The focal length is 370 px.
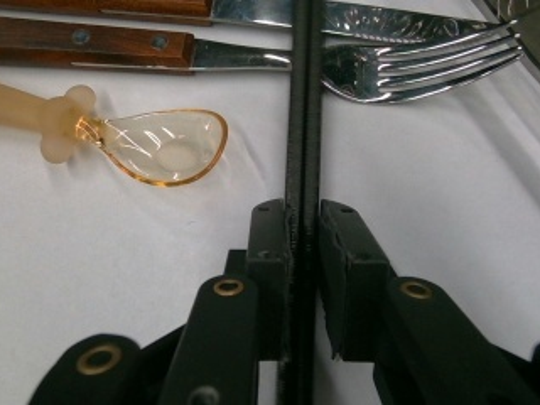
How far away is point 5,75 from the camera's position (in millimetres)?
127

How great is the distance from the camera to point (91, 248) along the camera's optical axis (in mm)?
109

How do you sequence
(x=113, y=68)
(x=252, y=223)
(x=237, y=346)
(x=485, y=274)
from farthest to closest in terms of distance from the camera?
(x=113, y=68) > (x=485, y=274) > (x=252, y=223) > (x=237, y=346)

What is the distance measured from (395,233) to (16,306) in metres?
0.11

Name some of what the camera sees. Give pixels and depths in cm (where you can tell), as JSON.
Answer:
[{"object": "amber plastic spoon", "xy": [152, 147], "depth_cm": 11.4}, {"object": "wood-handled knife", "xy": [76, 5]}, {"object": "wood-handled fork", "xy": [414, 64], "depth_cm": 12.5}]

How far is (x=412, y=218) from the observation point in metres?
0.11

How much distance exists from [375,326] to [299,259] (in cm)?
2.5

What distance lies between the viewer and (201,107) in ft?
0.41

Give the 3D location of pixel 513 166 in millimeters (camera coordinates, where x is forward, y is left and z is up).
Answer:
(120, -79, 12)

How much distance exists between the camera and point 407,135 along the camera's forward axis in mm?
122

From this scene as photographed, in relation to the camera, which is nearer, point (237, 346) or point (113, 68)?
point (237, 346)

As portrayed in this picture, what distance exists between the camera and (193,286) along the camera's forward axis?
0.11 meters

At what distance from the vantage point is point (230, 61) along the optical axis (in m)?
0.12

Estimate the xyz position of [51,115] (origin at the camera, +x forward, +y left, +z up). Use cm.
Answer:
(10.8, 6.6, 2.6)

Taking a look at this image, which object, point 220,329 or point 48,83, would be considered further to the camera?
point 48,83

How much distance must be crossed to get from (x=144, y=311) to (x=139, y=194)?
1.41 inches

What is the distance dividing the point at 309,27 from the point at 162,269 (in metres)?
0.09

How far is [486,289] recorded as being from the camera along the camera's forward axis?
0.10 meters
